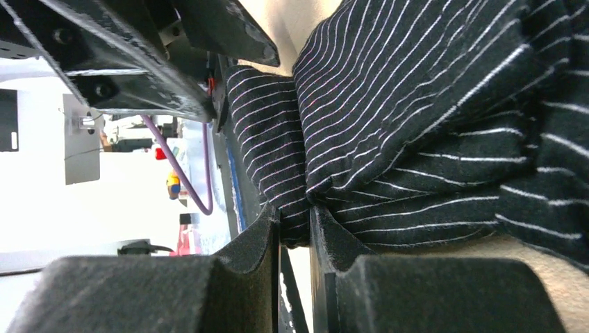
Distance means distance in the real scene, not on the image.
**Find the distance between the spot at (47,220) and the spot at (540,182).**
2706 millimeters

**So how far is the spot at (131,316) from the spot at (292,270)?**
175 millimeters

**Work out how far the spot at (394,41) is from the camera's viewpoint.**
97 millimeters

**Is the spot at (292,270) farther from the camera than the spot at (398,228)?**
yep

**Can you tell me which is farther away, the spot at (131,316) or the spot at (540,182)?**
the spot at (540,182)

**What's the range from the camera to the spot at (353,95)?**
113 millimeters

